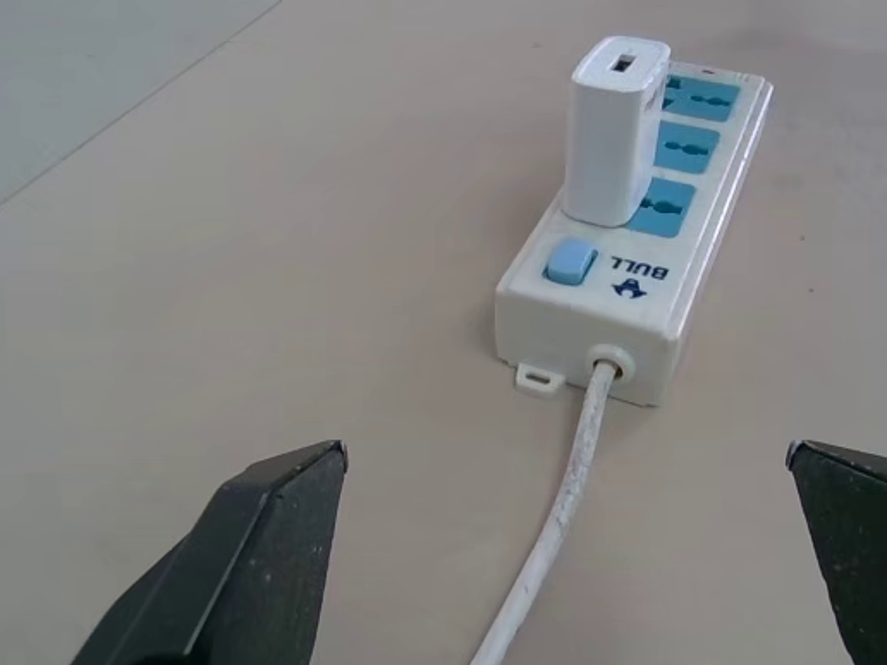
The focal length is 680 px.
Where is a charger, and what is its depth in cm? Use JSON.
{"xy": [614, 134], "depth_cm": 19.3}
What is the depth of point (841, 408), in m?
0.21
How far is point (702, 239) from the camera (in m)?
0.21
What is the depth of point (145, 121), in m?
0.33
